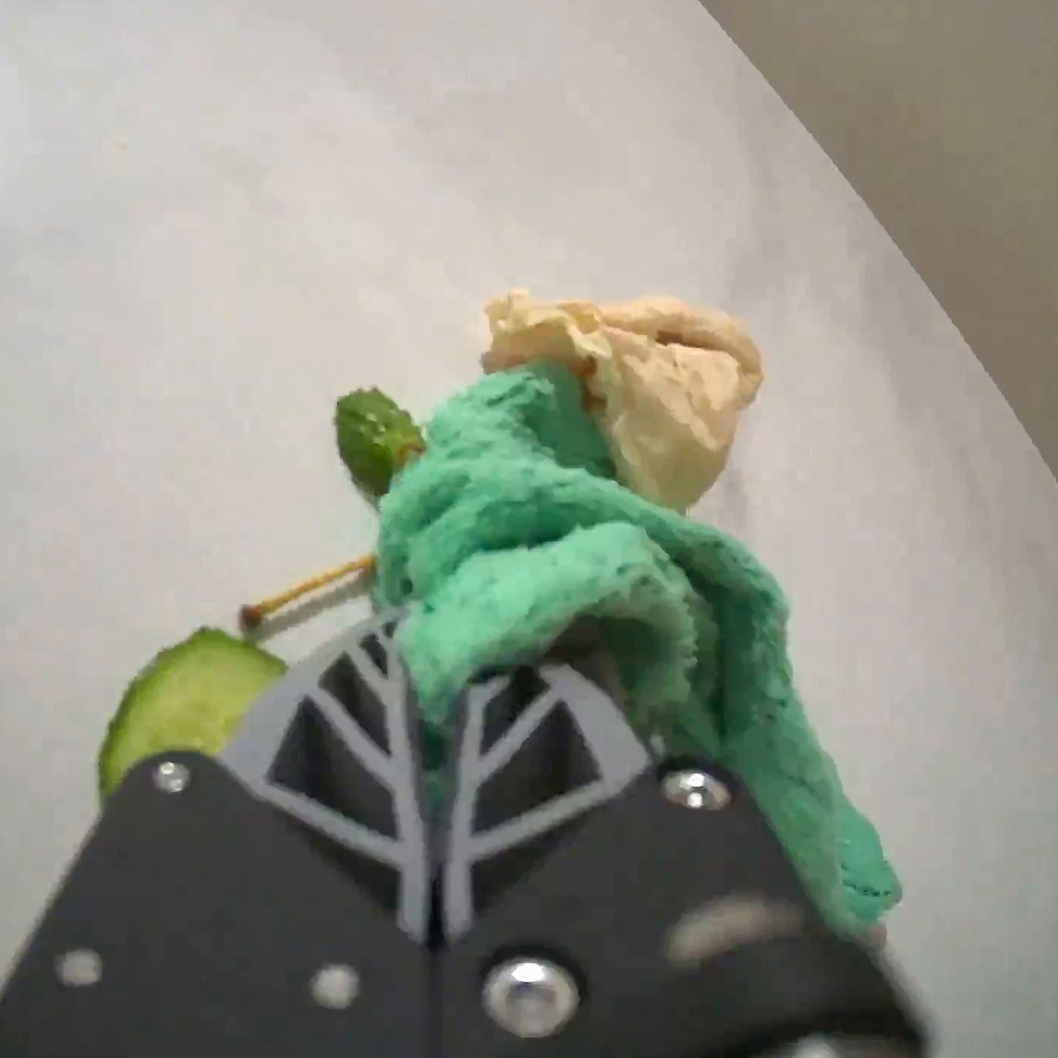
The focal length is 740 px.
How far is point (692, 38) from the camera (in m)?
0.572
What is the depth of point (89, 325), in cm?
11.7
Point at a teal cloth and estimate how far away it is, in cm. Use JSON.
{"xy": [547, 564], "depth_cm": 10.0}
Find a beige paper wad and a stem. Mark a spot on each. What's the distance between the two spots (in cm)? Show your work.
Beige paper wad: pixel (652, 383), depth ≈ 14.7 cm
Stem: pixel (305, 590), depth ≈ 11.3 cm
Offset across the image ≈ 7.2 cm
Depth offset = 14.7 - 11.3 = 3.4 cm
Straight-line distance = √(offset across the image² + depth offset²) = √(7.2² + 3.4²) = 8.0 cm
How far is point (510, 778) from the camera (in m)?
0.078
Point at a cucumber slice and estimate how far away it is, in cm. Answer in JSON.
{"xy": [190, 701], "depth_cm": 9.3}
